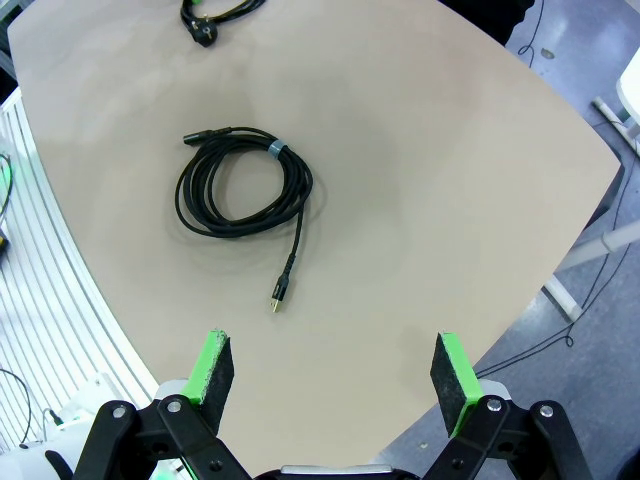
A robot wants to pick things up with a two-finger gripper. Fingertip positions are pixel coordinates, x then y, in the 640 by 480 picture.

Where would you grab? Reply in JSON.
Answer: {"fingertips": [[196, 246], [231, 208]]}

